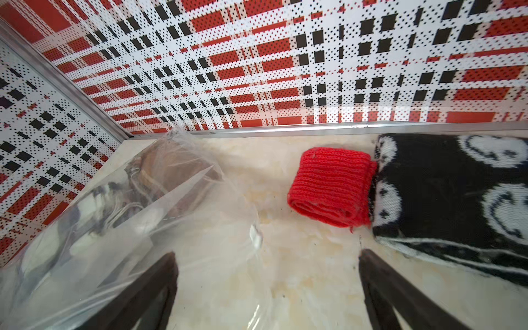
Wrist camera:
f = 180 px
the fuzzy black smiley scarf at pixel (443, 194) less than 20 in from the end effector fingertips yes
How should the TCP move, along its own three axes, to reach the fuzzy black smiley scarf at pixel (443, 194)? right by 8.9 in, down by 2.0 in, forward by 5.2 in
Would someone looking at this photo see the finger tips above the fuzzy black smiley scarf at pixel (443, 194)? no
